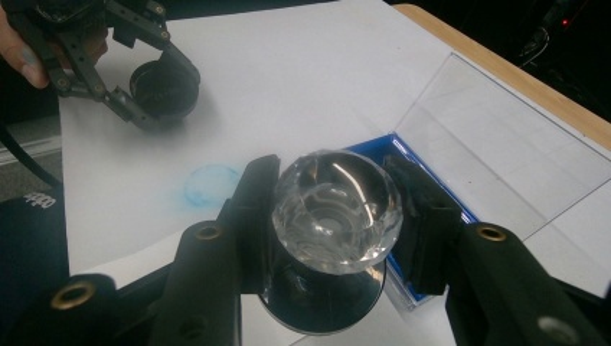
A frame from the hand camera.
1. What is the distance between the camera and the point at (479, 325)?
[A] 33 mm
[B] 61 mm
B
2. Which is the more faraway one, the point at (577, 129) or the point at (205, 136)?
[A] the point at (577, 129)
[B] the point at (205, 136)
A
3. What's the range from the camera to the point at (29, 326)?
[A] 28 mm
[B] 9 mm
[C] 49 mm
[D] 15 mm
C
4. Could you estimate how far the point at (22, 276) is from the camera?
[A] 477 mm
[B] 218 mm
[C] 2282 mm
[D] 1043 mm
B
